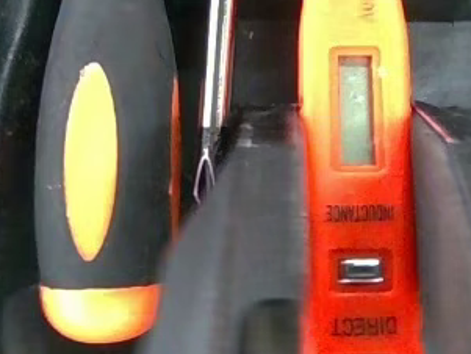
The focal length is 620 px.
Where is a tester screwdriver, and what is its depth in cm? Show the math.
Location: (354, 108)
Opposite edges: (299, 76), (409, 76)
Apparent size = 409 - 299 = 110 px
Real size: about 1.6 cm
Distance = focal length * real size / apparent size = 620 * 1.6 / 110 = 9.0 cm
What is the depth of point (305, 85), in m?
0.092
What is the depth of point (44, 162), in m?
0.095
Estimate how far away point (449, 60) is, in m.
0.112
